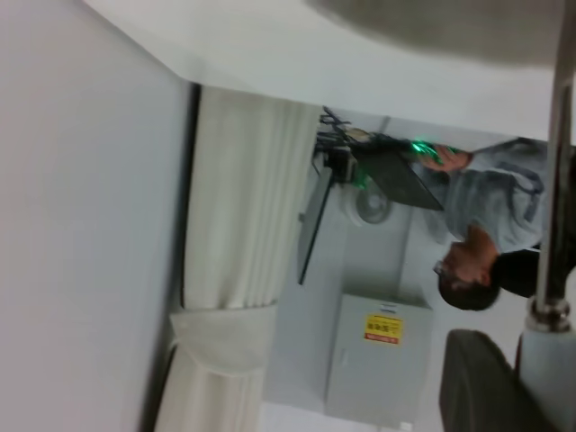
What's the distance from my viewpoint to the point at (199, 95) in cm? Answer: 86.3 cm
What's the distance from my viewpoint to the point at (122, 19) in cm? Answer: 51.0 cm
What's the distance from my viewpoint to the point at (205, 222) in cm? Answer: 86.2 cm
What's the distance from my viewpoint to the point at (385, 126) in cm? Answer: 168.4 cm
